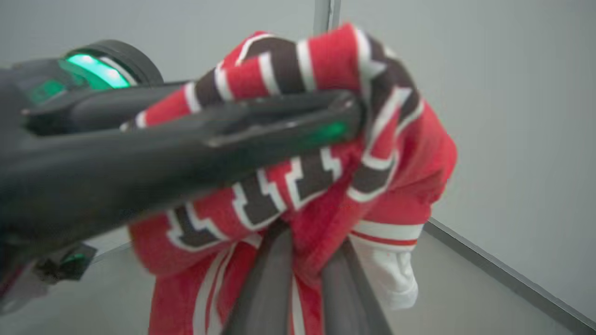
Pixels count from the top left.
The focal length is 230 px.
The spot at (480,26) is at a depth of 416mm.
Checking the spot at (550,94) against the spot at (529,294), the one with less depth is the spot at (550,94).
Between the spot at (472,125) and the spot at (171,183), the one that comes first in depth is the spot at (171,183).
